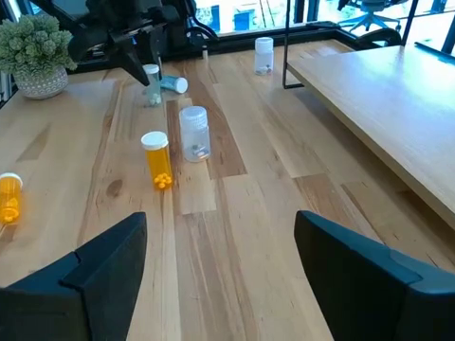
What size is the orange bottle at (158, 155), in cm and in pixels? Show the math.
Real size ~ 6.5 cm
Endpoints: (152, 131), (166, 188)
Apparent size = sqrt((166 - 152)**2 + (188 - 131)**2) = 59 px
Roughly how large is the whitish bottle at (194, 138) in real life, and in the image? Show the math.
Real size ~ 6.7 cm
Endpoints: (192, 106), (197, 161)
Apparent size = sqrt((197 - 192)**2 + (161 - 106)**2) = 55 px
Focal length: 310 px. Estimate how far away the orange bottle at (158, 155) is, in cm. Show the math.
Depth = focal length * real size / apparent size = 310 * 6.5 / 59 = 34.2 cm
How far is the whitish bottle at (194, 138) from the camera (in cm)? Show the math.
Depth = focal length * real size / apparent size = 310 * 6.7 / 55 = 37.8 cm
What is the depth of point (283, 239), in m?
0.273
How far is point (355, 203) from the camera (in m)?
0.300
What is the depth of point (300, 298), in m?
0.228
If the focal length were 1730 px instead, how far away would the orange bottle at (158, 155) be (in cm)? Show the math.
Depth = focal length * real size / apparent size = 1730 * 6.5 / 59 = 190.6 cm
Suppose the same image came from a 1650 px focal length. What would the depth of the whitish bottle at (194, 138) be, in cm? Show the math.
Depth = focal length * real size / apparent size = 1650 * 6.7 / 55 = 201.0 cm
